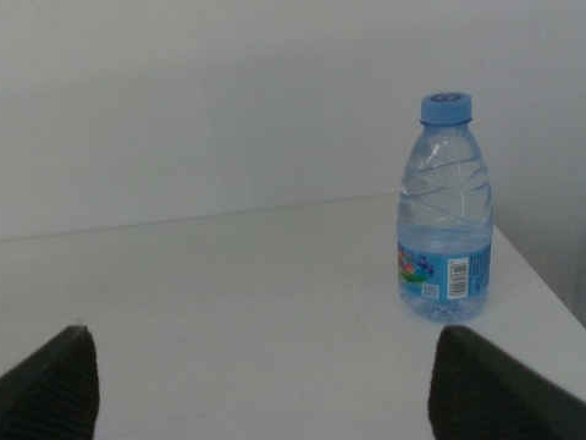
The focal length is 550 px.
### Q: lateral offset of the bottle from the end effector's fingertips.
Right by 13.6 cm.

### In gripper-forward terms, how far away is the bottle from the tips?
25.6 cm.

